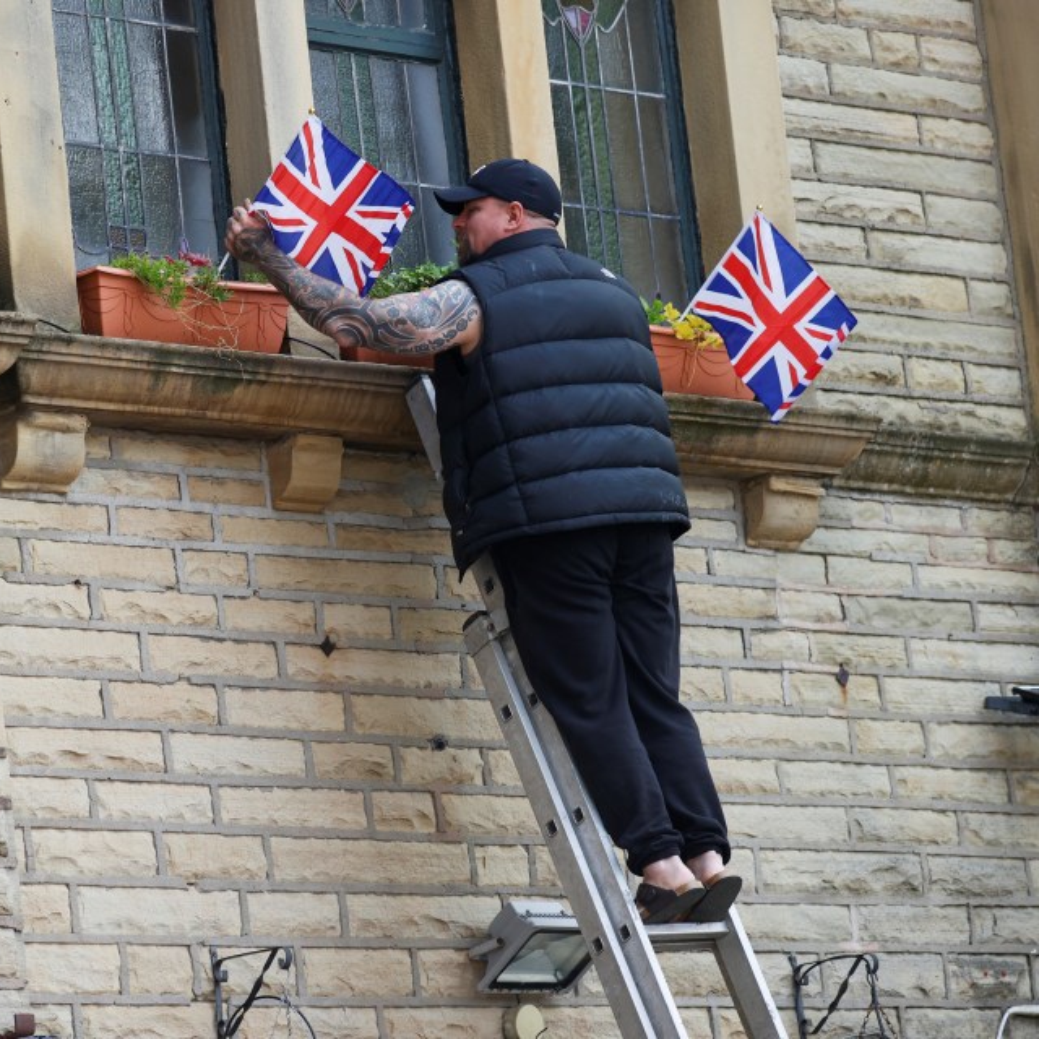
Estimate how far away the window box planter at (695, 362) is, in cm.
1760.0
